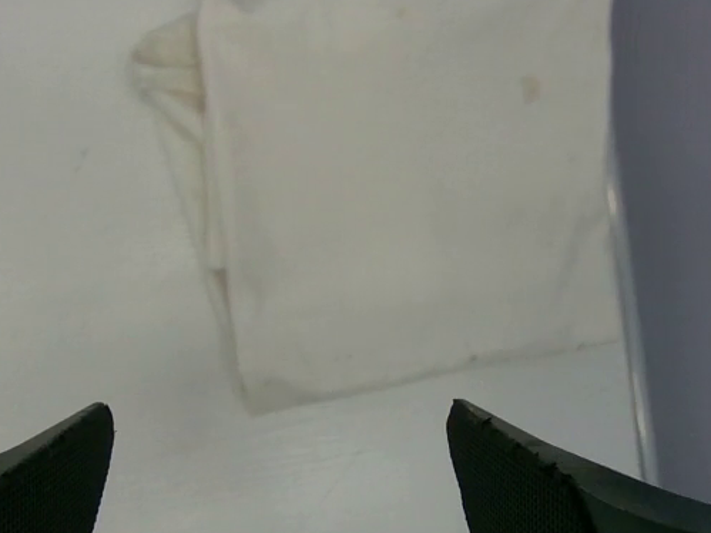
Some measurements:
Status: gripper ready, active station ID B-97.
[request] Which way, and how far, should the hand shift sideways to be centered on the point at <402, 184>? No need to be exact.
[reply] Looks like 7 centimetres to the right.
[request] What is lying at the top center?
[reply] It is a folded, off-white piece of cloth with a few faint stains.
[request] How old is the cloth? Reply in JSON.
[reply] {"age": null, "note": "can't tell from the photo"}
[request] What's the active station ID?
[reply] B-97
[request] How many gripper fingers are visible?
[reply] Two fingers
